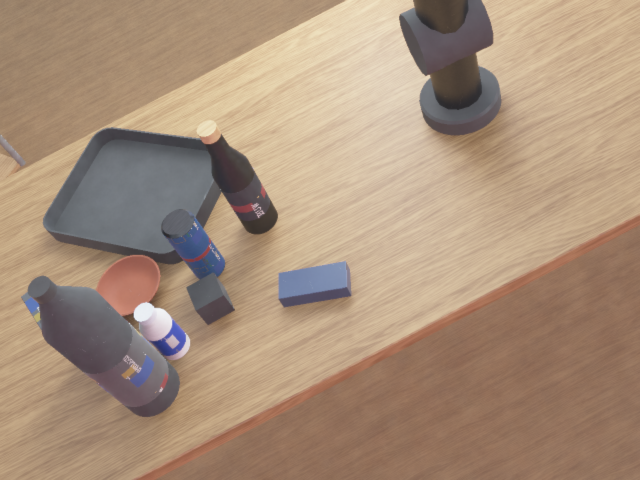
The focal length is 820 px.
| the spot at pixel (140,179) depth from viewpoint | 4.8ft |
| camera-to-tray at (132,192) distance | 4.8ft |
| farther item, the block at (210,298) vs the bottle at (105,346) | The block |
| camera depth of the spot at pixel (91,120) | 8.7ft |
| the block at (210,298) → the bottle at (105,346) length | 0.7ft |
| depth reading for the can at (192,243) | 4.0ft |
